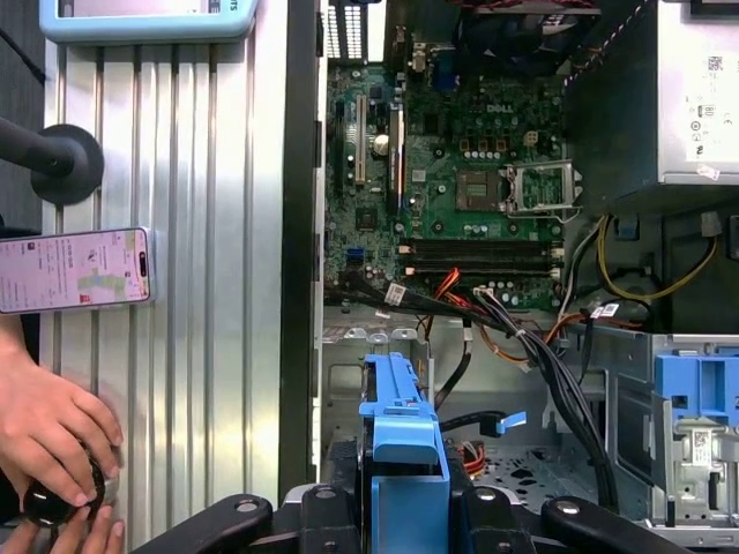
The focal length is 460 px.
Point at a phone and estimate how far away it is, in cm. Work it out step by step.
Position in the image: (96, 268)
Edge pixels: (71, 234), (78, 308)
Size in pixels = √((78 - 71)² + (308 - 234)²) = 74 px
True size ≈ 7.6 cm
Depth = focal length · true size / size in pixels = 460 · 7.6 / 74 = 47.2 cm
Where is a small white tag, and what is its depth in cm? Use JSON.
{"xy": [394, 297], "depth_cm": 38.3}
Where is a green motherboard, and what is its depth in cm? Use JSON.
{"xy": [476, 129], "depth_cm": 46.0}
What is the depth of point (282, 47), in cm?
48.0
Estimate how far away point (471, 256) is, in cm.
44.8
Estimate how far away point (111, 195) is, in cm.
47.4
